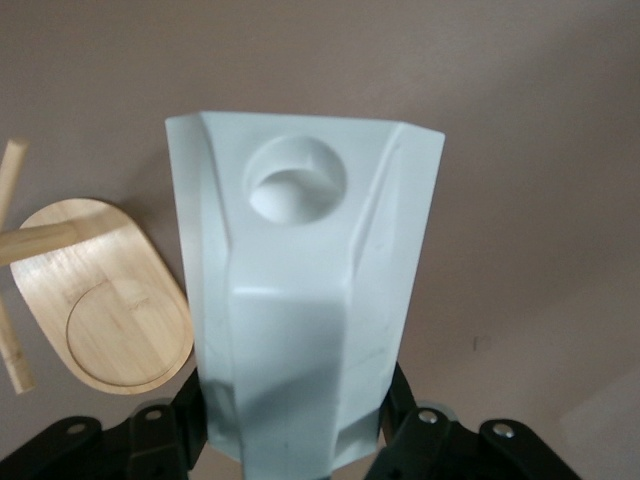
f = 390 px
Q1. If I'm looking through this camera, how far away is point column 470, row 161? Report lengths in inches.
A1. 18.7 in

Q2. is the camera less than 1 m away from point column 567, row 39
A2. yes

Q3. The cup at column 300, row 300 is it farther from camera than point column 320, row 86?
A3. no

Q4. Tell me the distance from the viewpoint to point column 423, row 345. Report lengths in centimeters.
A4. 49.4 cm

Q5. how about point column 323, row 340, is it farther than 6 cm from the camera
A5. yes

